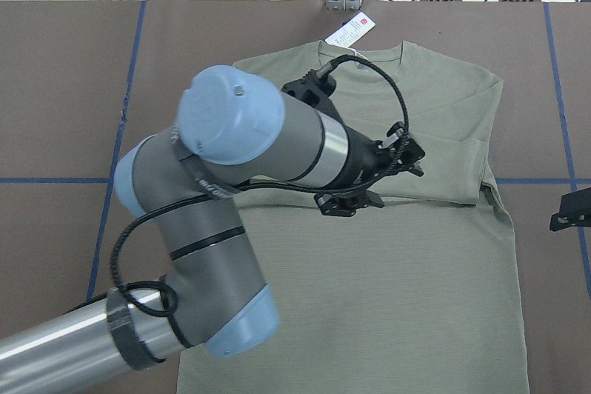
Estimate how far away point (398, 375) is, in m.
0.79
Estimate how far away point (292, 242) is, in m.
0.86
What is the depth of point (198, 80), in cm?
41.2
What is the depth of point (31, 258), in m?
0.84
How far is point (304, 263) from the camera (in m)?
0.84
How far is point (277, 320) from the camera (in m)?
0.51
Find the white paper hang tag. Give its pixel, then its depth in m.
(356, 27), 1.017 m
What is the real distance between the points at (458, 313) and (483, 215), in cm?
17.8
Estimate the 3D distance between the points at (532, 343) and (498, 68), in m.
0.52
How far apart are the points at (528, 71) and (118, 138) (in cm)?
76.9
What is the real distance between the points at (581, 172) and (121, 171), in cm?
74.6
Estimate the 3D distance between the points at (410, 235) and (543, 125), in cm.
33.1
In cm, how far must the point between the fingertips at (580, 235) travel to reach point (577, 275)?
19.2
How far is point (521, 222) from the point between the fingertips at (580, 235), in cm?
20.3
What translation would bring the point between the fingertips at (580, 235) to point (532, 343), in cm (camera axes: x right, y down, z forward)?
-2.0, 16.4, 12.3
